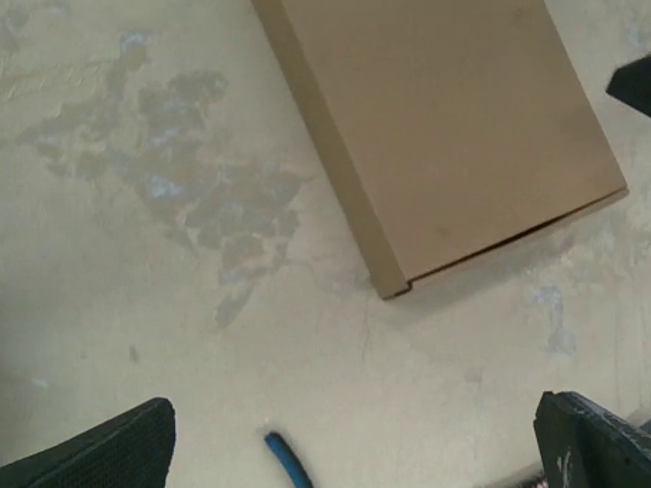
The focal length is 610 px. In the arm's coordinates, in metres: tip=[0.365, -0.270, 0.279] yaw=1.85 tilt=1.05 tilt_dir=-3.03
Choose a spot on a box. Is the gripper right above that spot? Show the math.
Box: at (420, 50)
Spot straight below the gripper: (264, 409)
Offset right in the picture: about 0.082 m
Offset up in the picture: about 0.226 m
Picture right, in the arm's axes = (cos(yaw), sin(yaw)) = (cos(1.85), sin(1.85)) = (-0.276, 0.961)
Picture up, in the arm's axes = (-sin(yaw), cos(yaw)) = (-0.961, -0.276)
Move = offset right * picture right + offset up * picture up = 0.082 * (-0.276, 0.961) + 0.226 * (-0.961, -0.276) = (-0.240, 0.016) m
Goal = tip + move = (0.365, -0.270) + (-0.240, 0.016) = (0.125, -0.254) m
Distance to move = sqrt((-0.240)^2 + 0.016^2) = 0.241 m
Lined up (within 0.02 m)? 0.241 >= 0.02, so no
